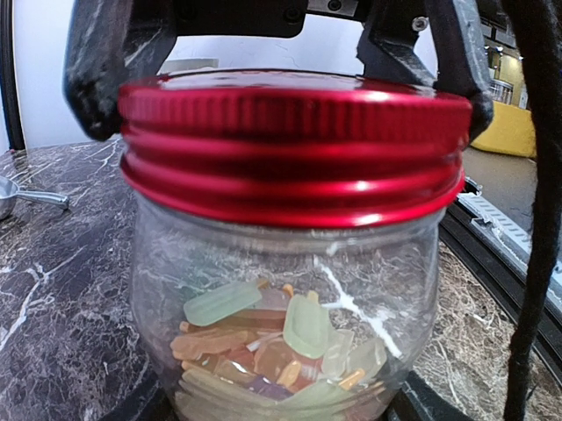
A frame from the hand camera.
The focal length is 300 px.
> Check if the round red lid near x=290, y=140 is closer to camera than the metal scoop near x=18, y=195.
yep
> Check if the point at x=39, y=251 is closer to camera than the point at x=294, y=141.
nope
> Check if the point at x=117, y=146 is closer to camera than the point at x=80, y=281.
nope
> Check if the point at x=454, y=334 is closer to camera than the point at x=521, y=168.
yep
> So how far away from us is the point at x=121, y=324 in this picture (millimeters)? Digits only.
153
> Based on this photo, what's the distance between the point at x=521, y=168 and the metal scoop near x=18, y=195 (millimeters)? Digits only.
823
